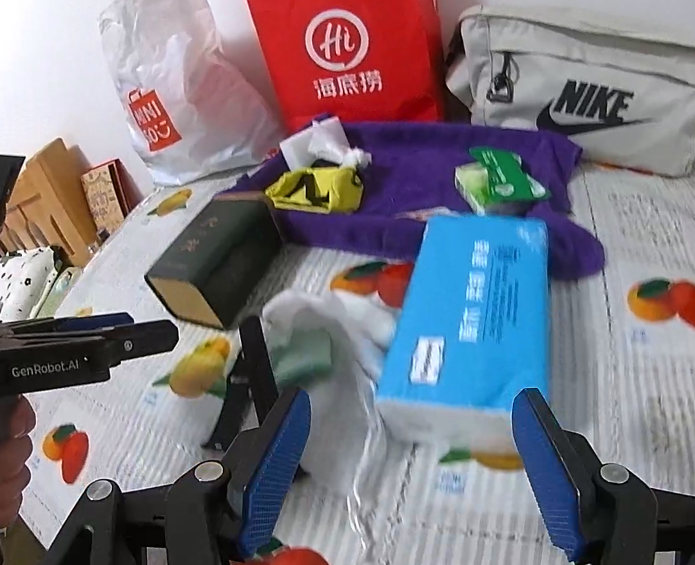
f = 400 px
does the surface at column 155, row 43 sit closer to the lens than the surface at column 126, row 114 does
Yes
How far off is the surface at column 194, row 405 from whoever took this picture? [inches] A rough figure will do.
About 11 in
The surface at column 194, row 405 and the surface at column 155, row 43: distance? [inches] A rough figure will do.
About 18 in
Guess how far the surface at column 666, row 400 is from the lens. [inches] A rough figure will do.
About 7 in
